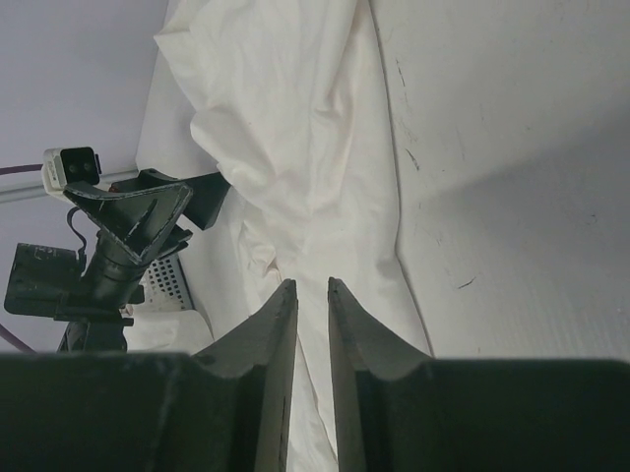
Seen from the camera, the t-shirt located at (295,128) lies at a depth of 272 millimetres.
The camera is separated from point (605,385) by 32 millimetres.
The real-world distance between point (330,429) and the t-shirt located at (295,128) is approximately 277 millimetres.
Subtracting the depth of point (330,429) from that of point (18,86) gives 123 millimetres.
From the viewpoint of this photo, point (504,248) is 168 millimetres away.
